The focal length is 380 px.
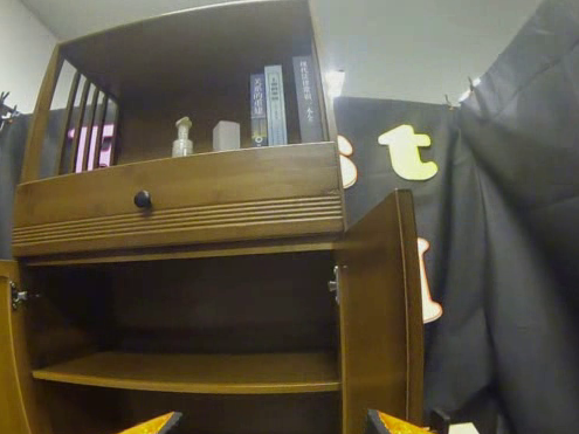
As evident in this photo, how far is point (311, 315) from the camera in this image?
774 mm

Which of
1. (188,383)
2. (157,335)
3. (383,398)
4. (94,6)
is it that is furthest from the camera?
(94,6)

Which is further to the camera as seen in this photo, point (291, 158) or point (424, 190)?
point (424, 190)

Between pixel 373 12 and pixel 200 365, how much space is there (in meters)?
1.921

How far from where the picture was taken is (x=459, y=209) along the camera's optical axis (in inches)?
50.63

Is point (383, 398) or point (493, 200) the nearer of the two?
point (383, 398)

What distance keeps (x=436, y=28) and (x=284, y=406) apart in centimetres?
204.3

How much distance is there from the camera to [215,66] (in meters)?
0.846

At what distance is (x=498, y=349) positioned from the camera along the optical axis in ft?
3.272

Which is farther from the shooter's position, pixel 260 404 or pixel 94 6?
pixel 94 6

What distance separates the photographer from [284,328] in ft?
2.510

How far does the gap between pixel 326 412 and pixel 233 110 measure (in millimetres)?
866

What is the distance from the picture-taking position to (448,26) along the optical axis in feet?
5.370

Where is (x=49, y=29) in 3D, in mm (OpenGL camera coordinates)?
(-1427, 1365, -1692)

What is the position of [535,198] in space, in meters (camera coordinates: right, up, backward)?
(0.681, 0.079, -0.887)

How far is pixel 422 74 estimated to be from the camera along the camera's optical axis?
1668mm

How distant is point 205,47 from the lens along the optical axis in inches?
30.73

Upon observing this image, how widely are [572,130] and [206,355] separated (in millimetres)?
1001

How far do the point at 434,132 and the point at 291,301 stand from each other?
1.071 m

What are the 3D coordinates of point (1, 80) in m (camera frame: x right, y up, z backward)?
(-1.412, 0.841, -1.362)

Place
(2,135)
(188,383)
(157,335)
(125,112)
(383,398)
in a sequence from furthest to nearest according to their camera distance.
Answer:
(2,135)
(125,112)
(157,335)
(188,383)
(383,398)

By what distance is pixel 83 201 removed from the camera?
52.3 centimetres

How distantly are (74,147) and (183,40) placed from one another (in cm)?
36.6
